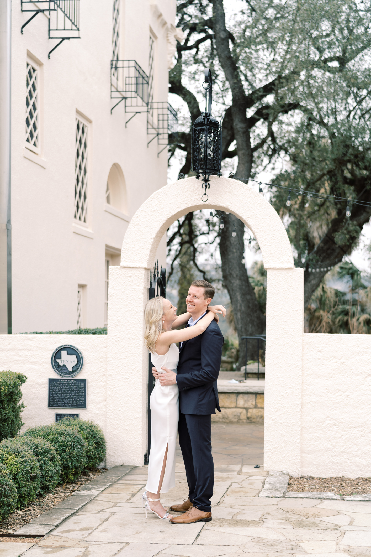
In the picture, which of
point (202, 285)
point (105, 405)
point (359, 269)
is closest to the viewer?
point (202, 285)

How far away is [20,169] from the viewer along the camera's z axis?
750 centimetres

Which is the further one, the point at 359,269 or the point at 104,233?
the point at 359,269

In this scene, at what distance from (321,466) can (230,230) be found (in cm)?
898

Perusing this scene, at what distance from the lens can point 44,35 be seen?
8.23m

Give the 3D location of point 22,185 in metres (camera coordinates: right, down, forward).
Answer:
(-2.16, -1.23, 7.58)

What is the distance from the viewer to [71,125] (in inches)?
369

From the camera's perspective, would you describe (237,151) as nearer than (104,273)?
No

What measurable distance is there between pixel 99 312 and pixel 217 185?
229 inches

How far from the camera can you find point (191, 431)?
4.27m

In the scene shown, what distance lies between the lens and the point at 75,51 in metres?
9.42

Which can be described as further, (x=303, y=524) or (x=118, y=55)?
(x=118, y=55)

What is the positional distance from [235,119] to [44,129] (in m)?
7.22

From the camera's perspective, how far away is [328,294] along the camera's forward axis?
19.6 metres

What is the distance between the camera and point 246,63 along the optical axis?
13.3 meters

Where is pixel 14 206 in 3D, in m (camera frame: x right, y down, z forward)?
(-2.21, -0.93, 7.37)

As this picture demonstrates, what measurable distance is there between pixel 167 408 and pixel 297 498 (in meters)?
1.58

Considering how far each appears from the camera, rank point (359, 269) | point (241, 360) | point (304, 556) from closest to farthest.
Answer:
point (304, 556) → point (241, 360) → point (359, 269)

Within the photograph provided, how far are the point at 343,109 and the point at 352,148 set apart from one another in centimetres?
86

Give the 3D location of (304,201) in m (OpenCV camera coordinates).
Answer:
(2.87, -1.85, 13.77)

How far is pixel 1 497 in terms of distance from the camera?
419cm

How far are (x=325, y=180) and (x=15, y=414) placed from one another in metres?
10.1

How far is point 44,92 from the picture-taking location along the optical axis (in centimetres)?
837
